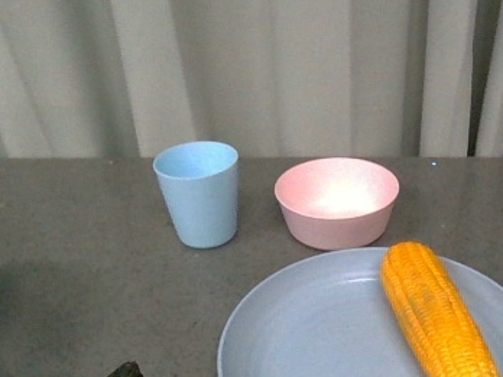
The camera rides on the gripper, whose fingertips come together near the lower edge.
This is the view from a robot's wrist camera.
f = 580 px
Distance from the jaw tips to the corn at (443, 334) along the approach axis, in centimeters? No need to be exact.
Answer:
22
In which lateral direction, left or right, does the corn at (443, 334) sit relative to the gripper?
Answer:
right
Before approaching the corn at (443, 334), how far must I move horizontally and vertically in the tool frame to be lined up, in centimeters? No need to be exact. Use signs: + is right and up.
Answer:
[6, -17]
